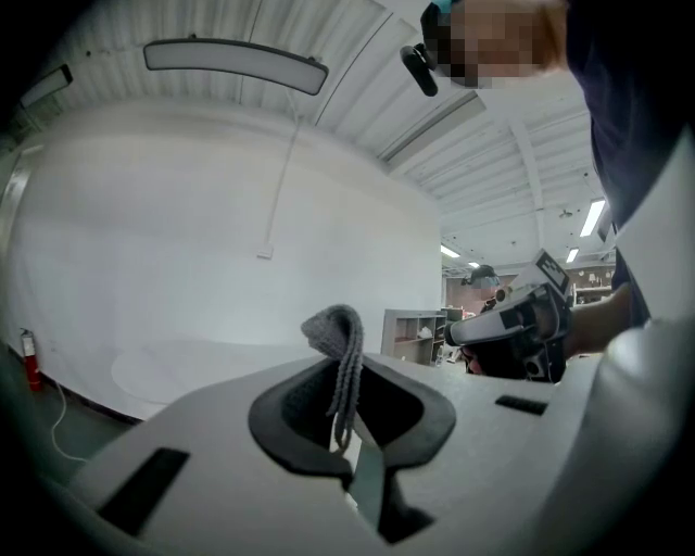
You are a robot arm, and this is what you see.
I need to know if the point at (293,242) is closer than 200 centimetres to the camera. (Y/N)
=> Y
How much distance separates the camera from the point at (362,191)? Say it as you would aloud.
=> One hundred thirty-five centimetres
Looking at this photo, what's the depth of the point at (446,240)? Say it as you would aloud.
=> Three hundred forty-two centimetres
The point at (342,203): how much farther than the point at (249,355)? Say it as you would aloud.
=> Fifty-three centimetres
